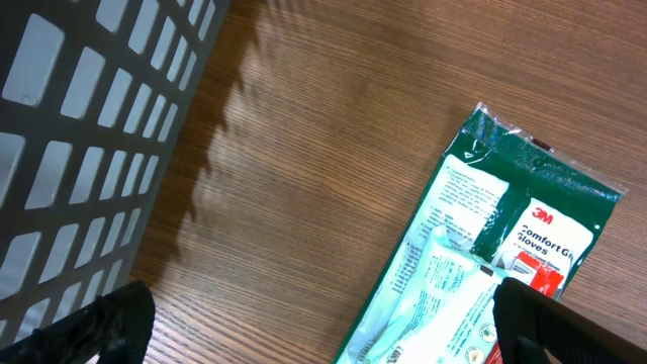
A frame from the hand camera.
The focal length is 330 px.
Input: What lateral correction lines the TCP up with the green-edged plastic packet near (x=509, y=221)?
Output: Roughly 144 millimeters right.
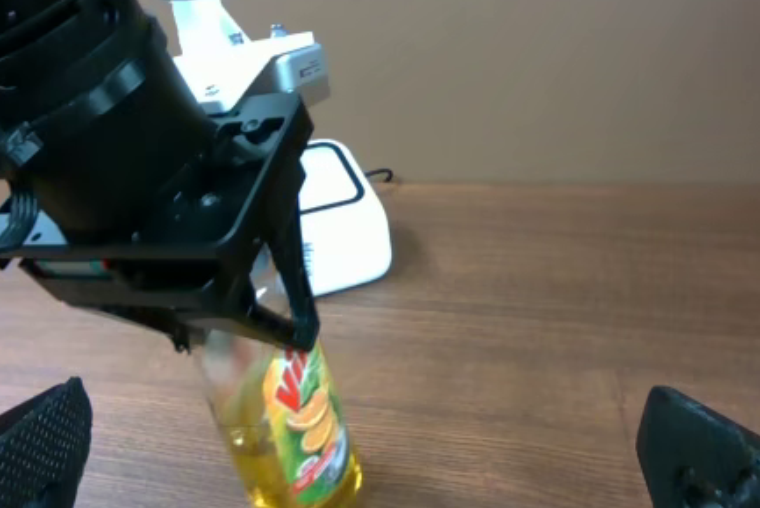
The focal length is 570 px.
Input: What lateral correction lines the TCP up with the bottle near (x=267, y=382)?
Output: Roughly 40 millimeters left.
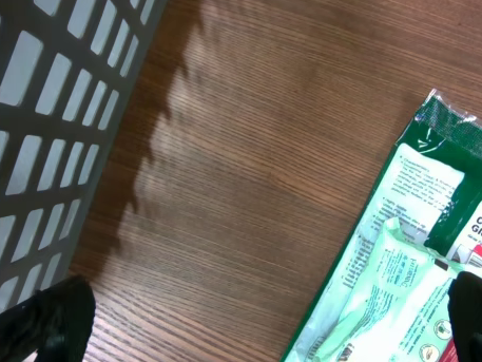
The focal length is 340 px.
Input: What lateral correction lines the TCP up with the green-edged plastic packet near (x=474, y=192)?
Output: Roughly 151 millimeters right.
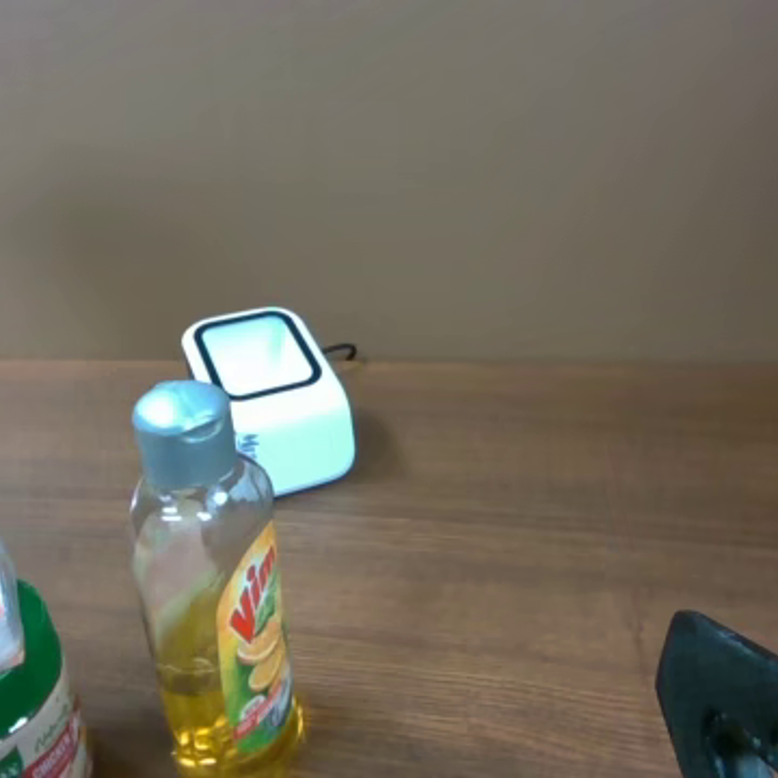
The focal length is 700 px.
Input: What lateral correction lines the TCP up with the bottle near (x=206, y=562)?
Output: Roughly 38 millimeters left.
